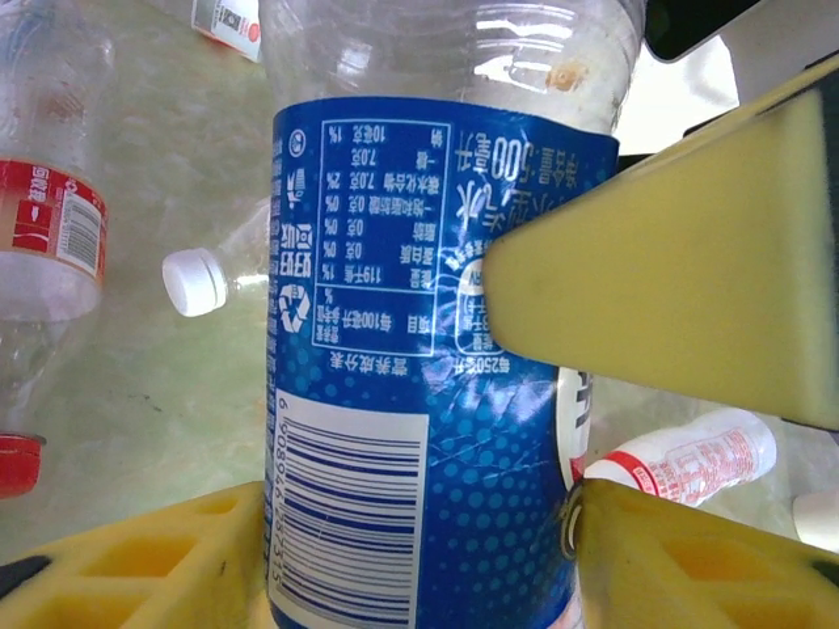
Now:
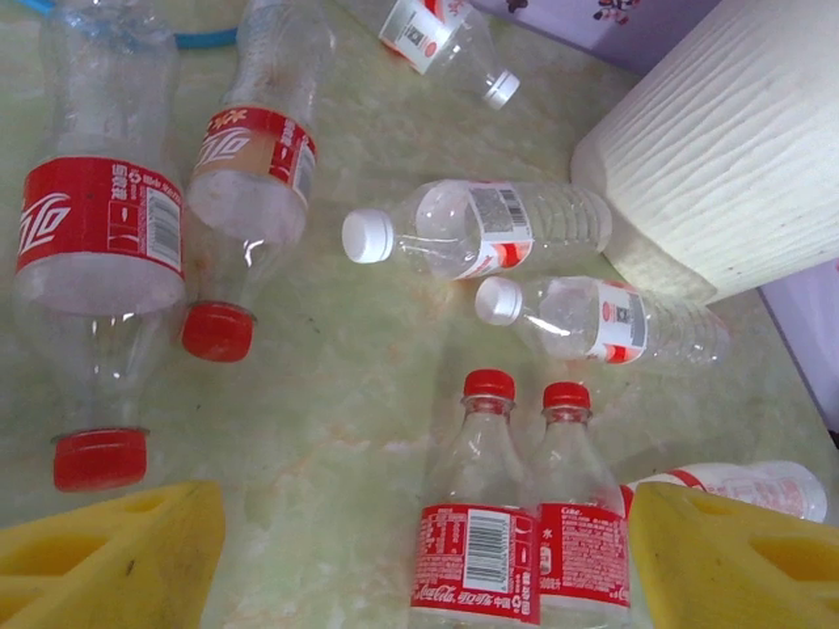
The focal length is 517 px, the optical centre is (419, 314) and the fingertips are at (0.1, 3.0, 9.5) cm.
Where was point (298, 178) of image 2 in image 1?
[65, 240]
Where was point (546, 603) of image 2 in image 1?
out of view
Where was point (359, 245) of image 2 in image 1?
[182, 298]
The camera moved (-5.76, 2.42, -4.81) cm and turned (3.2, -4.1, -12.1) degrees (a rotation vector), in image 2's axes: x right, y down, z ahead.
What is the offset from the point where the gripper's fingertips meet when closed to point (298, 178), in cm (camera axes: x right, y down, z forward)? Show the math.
Match in image 1: (65, 240)
Lens distortion: small
With the camera's turn undone = (65, 240) rotated by (-3.2, 4.1, 12.1) degrees = (139, 207)
Disparity in x = 139 - 298 = -159 px
Pixels from centre = 139 - 419 = -280 px
Depth = (focal length * move right - pixels from centre * move ahead) / disparity = (517 * (-5.76) - (-280) * (-4.81)) / (-159) = (-2977.92 - 1346.8) / (-159) = -4324.72 / (-159) = 27.2 cm
Right of the camera = (x - centre x) * depth / focal length = (298 - 419) * 27.2 / 517 = -6.4 cm
Down from the camera = (y - centre y) * depth / focal length = (178 - 314) * 27.2 / 517 = -7.2 cm
Offset = (right, down, depth) - fingertips = (-6.4, -7.2, 27.2) - (0.1, 3.0, 9.5) = (-6.5, -10.2, 17.7) cm
If I closed now, would that point be between the fingertips? no
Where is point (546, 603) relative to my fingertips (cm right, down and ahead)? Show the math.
Match in image 1: out of view, so can't triangulate
Depth ≈ 25.6 cm
Right of the camera ≈ 6.3 cm
Down from the camera ≈ 14.5 cm
Offset = (right, down, depth) - fingertips = (6.3, 14.5, 25.6) - (0.1, 3.0, 9.5) = (6.2, 11.5, 16.1) cm
If I closed now, would that point be between the fingertips? no
